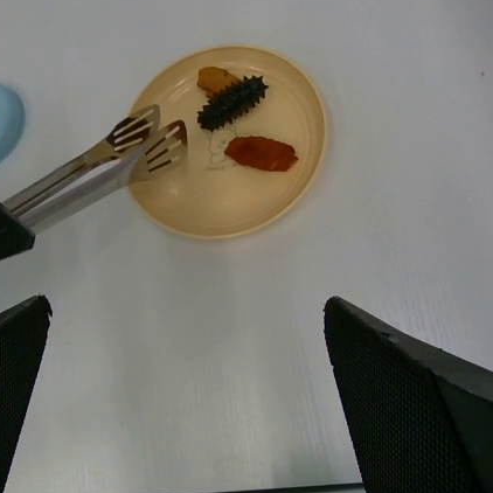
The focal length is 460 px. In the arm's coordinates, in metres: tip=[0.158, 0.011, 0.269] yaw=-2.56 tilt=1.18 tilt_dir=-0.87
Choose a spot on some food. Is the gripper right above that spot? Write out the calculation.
Food: at (231, 103)
Going straight down, the gripper lands at: (269, 349)
Error right in the image ≈ -0.023 m
Error up in the image ≈ 0.226 m
Image right, in the arm's axes = (cos(yaw), sin(yaw)) = (cos(-2.56), sin(-2.56)) = (-0.836, -0.549)
Image up, in the arm's axes = (-sin(yaw), cos(yaw)) = (0.549, -0.836)
Move = error right × image right + error up × image up = -0.023 × (-0.836, -0.549) + 0.226 × (0.549, -0.836) = (0.143, -0.176) m
Target = tip + move = (0.158, 0.011) + (0.143, -0.176) = (0.301, -0.165) m
Distance to move = √(0.143² + (-0.176)²) = 0.227 m
Lined up (within 0.02 m)? 0.227 ≥ 0.02, so no
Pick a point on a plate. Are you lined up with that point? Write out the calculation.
Plate: at (206, 217)
Going straight down, the gripper lands at: (269, 349)
Error right in the image ≈ -0.054 m
Error up in the image ≈ 0.122 m
Image right, in the arm's axes = (cos(yaw), sin(yaw)) = (cos(-2.56), sin(-2.56)) = (-0.836, -0.549)
Image up, in the arm's axes = (-sin(yaw), cos(yaw)) = (0.549, -0.836)
Move = error right × image right + error up × image up = -0.054 × (-0.836, -0.549) + 0.122 × (0.549, -0.836) = (0.112, -0.072) m
Target = tip + move = (0.158, 0.011) + (0.112, -0.072) = (0.270, -0.061) m
Distance to move = √(0.112² + (-0.072)²) = 0.133 m
Lined up (within 0.02 m)? 0.133 ≥ 0.02, so no
